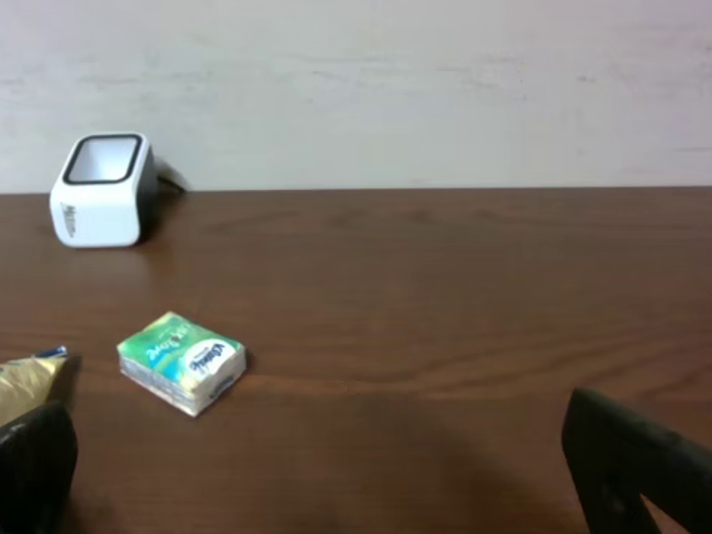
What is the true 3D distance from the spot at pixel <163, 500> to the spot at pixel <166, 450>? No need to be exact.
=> Roughly 3 centimetres in a straight line.
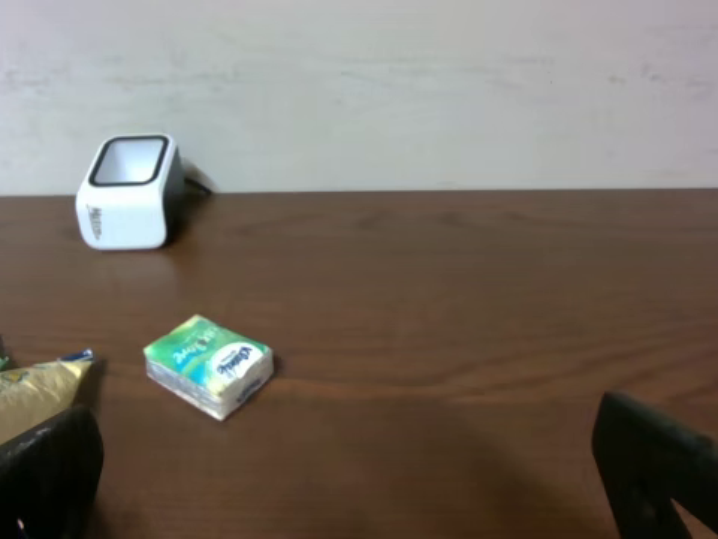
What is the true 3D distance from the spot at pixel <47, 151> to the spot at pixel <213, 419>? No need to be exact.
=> Roughly 47 centimetres in a straight line.
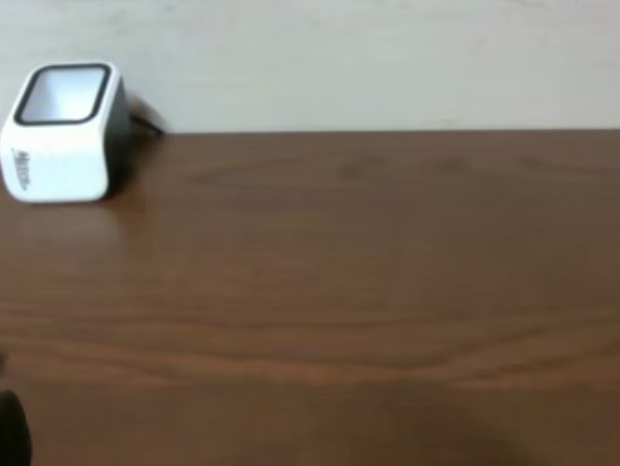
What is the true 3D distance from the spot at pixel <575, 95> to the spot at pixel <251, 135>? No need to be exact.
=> Roughly 33 centimetres in a straight line.
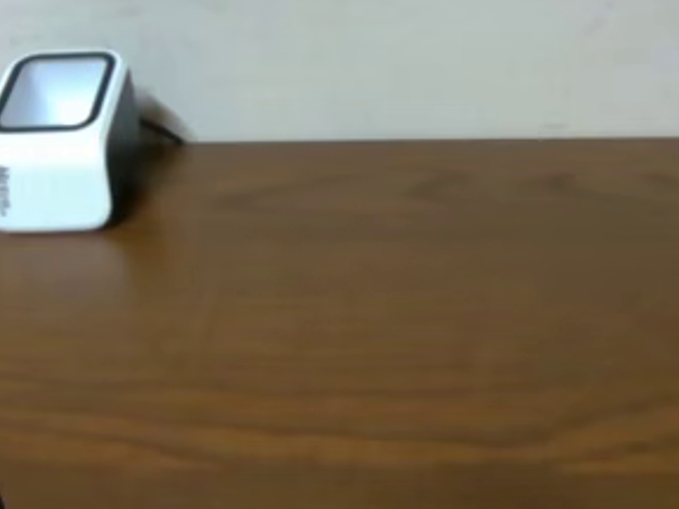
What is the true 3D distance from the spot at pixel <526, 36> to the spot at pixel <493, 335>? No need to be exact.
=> Roughly 27 centimetres in a straight line.
